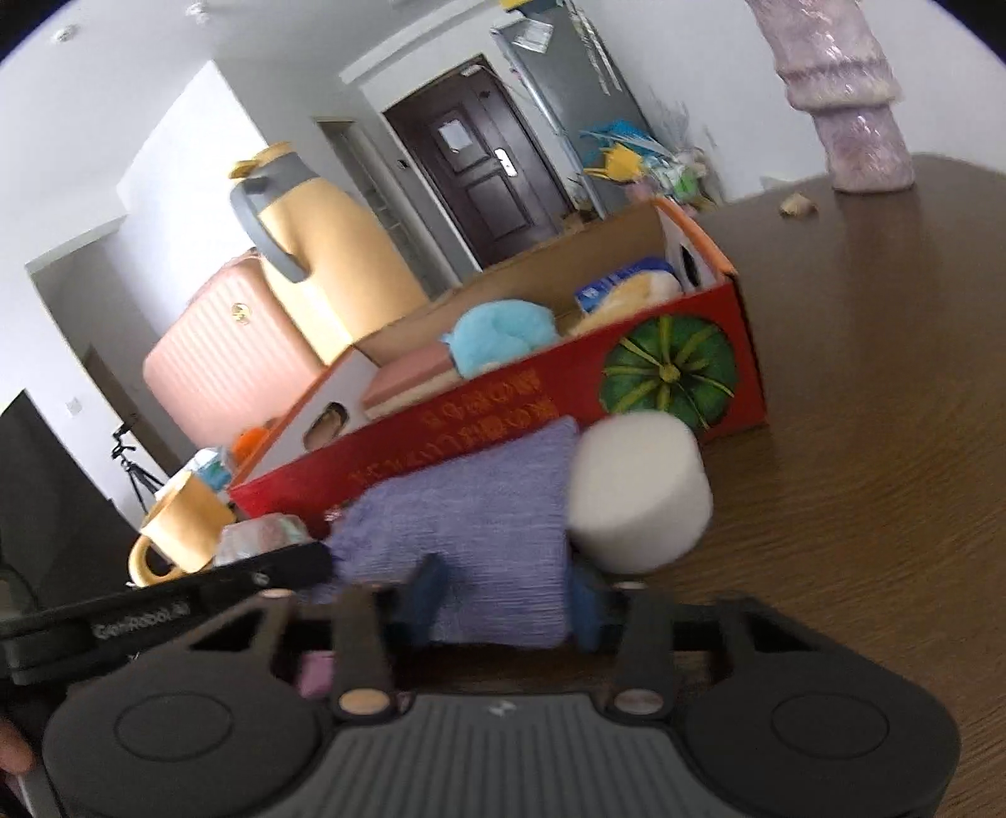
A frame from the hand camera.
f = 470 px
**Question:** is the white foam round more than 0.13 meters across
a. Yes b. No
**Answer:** b

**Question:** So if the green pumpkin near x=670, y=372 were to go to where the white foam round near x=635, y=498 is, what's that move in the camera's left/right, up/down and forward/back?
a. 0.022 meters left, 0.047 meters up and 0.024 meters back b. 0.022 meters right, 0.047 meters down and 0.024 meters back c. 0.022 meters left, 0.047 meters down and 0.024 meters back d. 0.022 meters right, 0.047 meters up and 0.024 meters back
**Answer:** c

